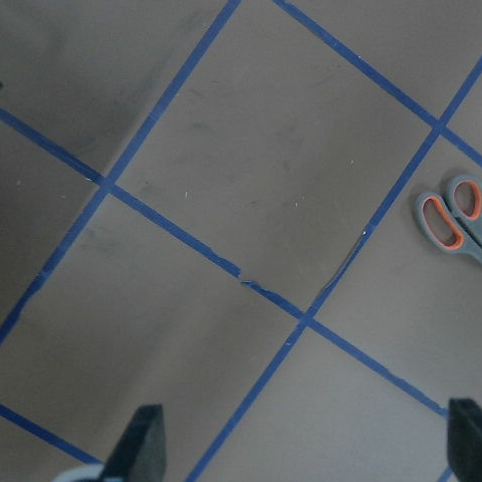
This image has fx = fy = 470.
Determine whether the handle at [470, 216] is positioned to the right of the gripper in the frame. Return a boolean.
True
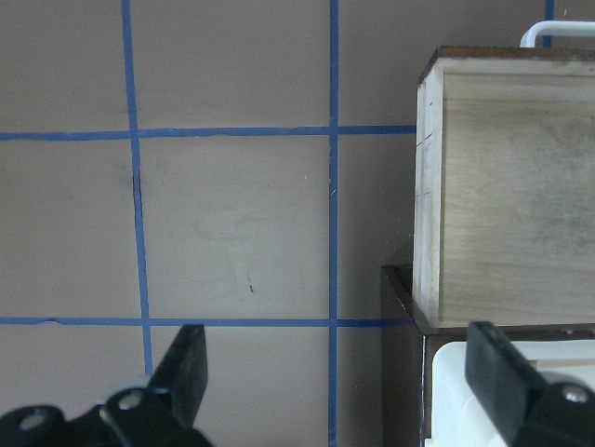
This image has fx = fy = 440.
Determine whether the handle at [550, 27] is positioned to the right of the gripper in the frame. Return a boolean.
True
